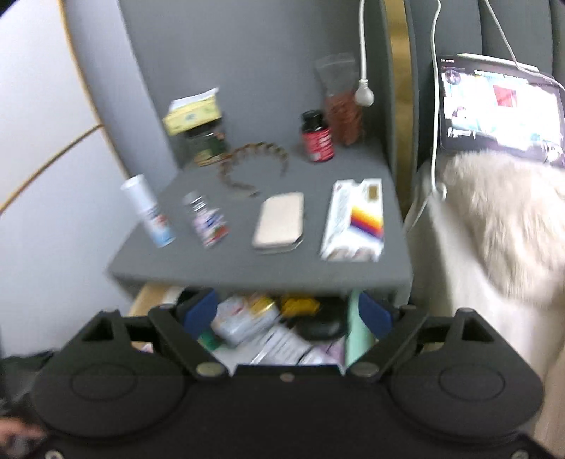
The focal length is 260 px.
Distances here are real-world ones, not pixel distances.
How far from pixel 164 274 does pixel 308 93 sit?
48.8 centimetres

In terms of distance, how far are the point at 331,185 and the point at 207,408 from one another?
40.8cm

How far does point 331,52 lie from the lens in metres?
0.459

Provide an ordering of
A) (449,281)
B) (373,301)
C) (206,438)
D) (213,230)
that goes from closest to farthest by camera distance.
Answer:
(206,438) → (373,301) → (449,281) → (213,230)

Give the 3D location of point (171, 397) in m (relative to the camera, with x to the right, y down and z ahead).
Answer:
(-0.026, 0.034, 0.046)

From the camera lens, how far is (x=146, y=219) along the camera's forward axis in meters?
0.361

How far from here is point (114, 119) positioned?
60.3 cm

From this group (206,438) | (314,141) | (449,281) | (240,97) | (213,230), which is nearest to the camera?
(206,438)

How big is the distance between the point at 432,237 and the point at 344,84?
1.088ft

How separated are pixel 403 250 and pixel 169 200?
0.460m

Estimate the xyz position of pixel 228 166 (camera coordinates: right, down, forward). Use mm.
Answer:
(-135, -169, 573)

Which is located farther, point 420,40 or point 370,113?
point 370,113

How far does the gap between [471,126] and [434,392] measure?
42.1 cm

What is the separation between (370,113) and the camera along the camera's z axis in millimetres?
496

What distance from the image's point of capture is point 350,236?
30.9 cm

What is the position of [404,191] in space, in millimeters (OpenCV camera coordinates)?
(214, -91, 446)

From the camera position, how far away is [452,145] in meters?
0.327

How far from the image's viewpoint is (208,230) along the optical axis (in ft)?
1.165

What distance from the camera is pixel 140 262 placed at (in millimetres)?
384

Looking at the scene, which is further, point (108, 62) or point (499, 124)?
point (108, 62)

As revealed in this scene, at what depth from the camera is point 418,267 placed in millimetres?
409

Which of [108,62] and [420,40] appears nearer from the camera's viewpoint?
[420,40]

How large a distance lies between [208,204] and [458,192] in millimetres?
411
